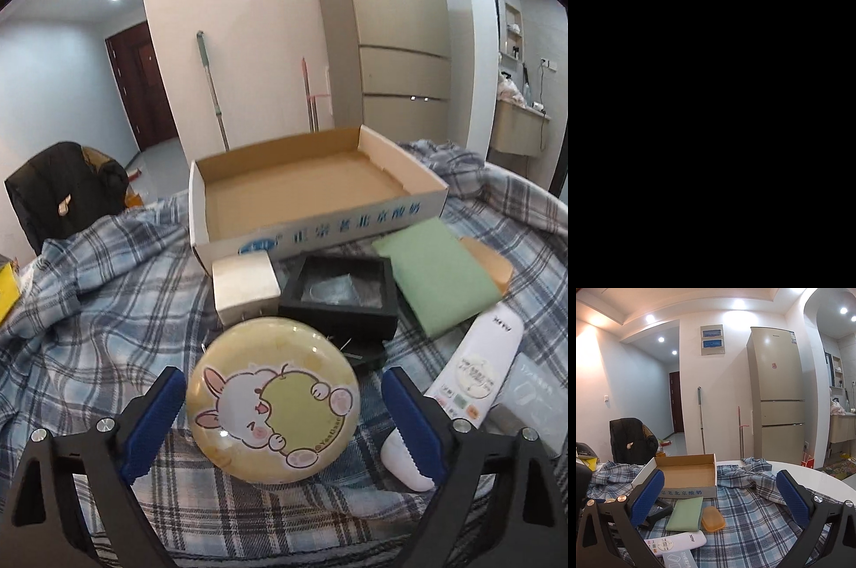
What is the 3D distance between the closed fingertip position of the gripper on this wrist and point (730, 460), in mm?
1744

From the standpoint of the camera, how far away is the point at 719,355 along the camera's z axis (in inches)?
62.20

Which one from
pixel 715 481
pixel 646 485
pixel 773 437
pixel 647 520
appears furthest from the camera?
pixel 773 437

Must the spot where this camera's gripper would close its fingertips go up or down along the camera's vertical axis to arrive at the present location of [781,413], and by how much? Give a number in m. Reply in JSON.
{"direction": "up", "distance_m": 0.188}

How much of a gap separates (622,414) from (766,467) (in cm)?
247.0

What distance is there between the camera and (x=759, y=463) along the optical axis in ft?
1.25

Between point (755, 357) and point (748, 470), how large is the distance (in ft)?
3.74

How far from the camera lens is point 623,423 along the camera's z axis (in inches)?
51.06

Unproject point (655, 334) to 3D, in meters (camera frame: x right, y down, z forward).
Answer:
(-1.183, -1.801, 1.891)

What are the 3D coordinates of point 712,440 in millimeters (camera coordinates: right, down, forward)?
(-42, 169, 1779)

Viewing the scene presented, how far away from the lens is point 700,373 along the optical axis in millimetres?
1644

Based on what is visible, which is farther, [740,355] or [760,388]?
[740,355]

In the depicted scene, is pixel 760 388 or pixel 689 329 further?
pixel 689 329

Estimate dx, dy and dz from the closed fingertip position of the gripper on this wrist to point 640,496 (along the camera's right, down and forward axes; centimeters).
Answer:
(-5.4, 0.3, -6.1)

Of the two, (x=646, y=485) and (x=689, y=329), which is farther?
(x=689, y=329)

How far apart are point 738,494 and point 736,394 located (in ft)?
4.93

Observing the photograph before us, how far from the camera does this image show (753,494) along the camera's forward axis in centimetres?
28.9

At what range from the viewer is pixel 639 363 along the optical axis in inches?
94.52

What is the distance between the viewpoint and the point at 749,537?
16.9 cm

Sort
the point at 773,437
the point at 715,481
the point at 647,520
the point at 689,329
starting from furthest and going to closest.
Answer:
1. the point at 689,329
2. the point at 773,437
3. the point at 715,481
4. the point at 647,520

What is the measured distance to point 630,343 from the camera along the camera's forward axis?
1.92 meters

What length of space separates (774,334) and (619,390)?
2494 millimetres

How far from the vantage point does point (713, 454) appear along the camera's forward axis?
0.46 metres

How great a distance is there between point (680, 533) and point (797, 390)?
1431 mm

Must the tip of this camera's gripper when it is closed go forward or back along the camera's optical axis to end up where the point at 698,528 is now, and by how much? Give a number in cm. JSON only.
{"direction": "forward", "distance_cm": 5.4}

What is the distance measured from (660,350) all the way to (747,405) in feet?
8.82

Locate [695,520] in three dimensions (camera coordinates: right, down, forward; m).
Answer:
(-0.039, 0.169, 0.199)
